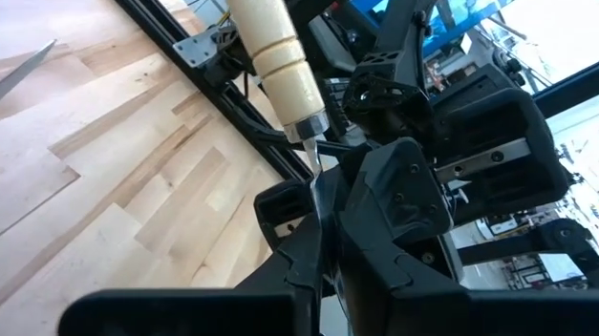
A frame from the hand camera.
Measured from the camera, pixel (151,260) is 0.36m away.
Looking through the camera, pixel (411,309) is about 0.05m away.
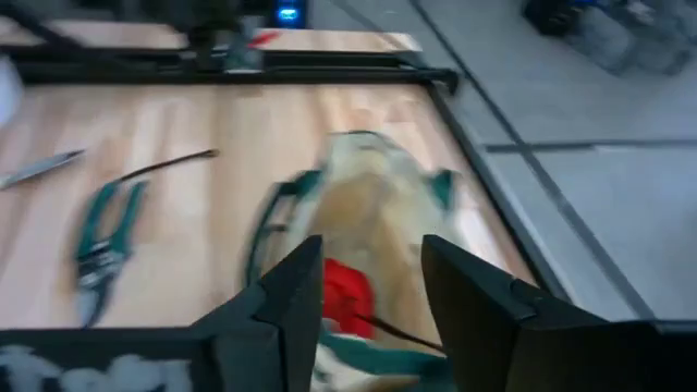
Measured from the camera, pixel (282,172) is 0.45m away.
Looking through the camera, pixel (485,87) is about 2.35m away.
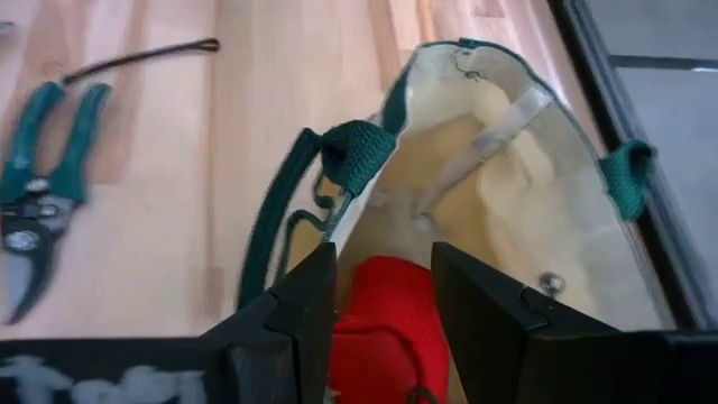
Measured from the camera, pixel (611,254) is 0.14m away.
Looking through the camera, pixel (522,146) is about 0.17m away.
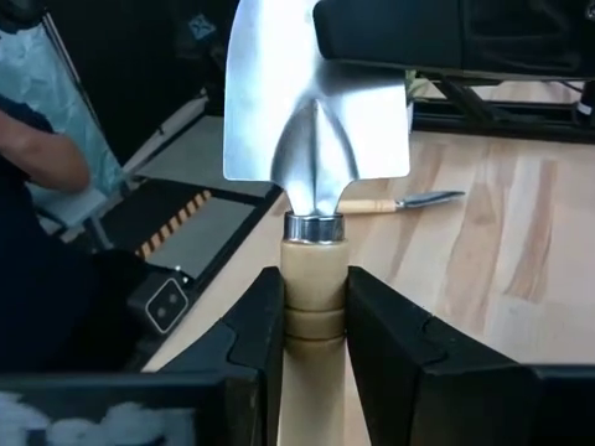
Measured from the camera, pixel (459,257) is 0.42m away.
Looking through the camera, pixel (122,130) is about 2.72m away.
